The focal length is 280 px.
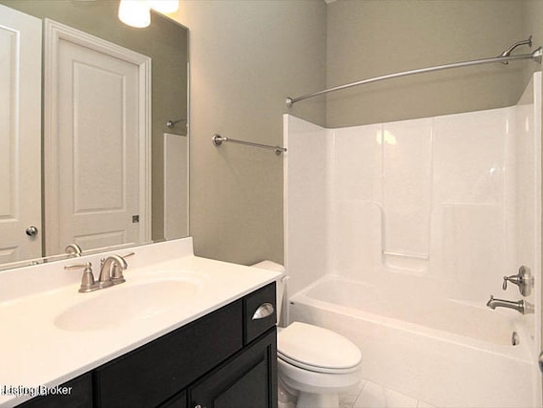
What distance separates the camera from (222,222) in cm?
155

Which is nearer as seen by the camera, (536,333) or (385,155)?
(536,333)

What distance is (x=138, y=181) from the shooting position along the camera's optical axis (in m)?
1.20

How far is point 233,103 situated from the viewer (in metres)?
1.59

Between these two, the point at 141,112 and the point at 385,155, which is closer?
the point at 141,112

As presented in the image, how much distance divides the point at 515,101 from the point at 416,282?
1.43 meters

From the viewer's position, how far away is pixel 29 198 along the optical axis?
0.91m

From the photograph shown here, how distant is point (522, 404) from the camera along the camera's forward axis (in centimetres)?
138

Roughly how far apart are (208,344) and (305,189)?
1.66 metres

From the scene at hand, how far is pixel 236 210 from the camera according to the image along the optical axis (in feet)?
5.35

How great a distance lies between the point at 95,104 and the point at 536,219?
193 centimetres

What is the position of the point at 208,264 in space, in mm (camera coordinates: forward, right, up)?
(1229, -272, -259)

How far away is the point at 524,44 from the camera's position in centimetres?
172

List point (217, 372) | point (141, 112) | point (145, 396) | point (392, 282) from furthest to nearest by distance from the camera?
point (392, 282) → point (141, 112) → point (217, 372) → point (145, 396)

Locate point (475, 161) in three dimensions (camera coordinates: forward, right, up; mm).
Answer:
(2047, 1466, 302)

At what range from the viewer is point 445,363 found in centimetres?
155

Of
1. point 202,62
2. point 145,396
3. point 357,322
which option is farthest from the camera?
point 357,322

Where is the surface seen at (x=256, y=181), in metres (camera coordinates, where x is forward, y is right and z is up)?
(1.77, -0.09, 0.14)

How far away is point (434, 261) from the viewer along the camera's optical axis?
2.18 m

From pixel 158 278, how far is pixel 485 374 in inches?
65.6

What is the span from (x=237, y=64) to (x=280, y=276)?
120cm

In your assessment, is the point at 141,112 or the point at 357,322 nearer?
the point at 141,112

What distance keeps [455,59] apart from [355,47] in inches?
31.2
